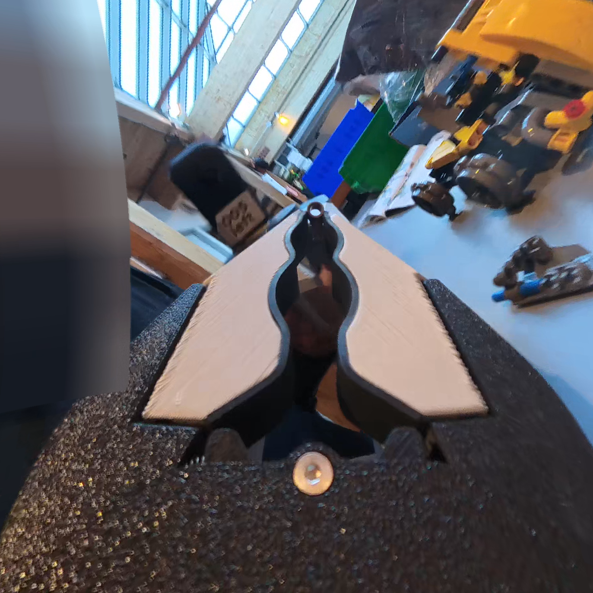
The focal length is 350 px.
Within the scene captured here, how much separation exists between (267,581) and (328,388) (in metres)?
0.509

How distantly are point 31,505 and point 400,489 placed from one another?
0.178ft

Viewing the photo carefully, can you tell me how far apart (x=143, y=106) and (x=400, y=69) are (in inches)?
184.28

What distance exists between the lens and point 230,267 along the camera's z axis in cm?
10.3

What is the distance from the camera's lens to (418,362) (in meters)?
0.075

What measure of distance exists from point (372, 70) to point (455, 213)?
0.410 metres

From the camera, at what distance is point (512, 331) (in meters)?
0.136

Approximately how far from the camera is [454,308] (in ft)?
0.284

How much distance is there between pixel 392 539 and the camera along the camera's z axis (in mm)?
49

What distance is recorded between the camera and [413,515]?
0.051m

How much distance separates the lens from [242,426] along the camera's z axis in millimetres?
72

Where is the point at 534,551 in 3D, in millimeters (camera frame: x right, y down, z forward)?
(31, 32, 47)

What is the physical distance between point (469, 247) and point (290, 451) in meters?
0.197

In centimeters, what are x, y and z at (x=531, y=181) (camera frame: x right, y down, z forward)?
(13.6, -6.7, 18.4)

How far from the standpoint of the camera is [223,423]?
0.068m

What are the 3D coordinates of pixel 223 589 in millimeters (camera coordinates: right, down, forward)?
(-8, 34, 47)

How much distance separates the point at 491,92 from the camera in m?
0.202

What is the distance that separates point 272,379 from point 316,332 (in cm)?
24.1
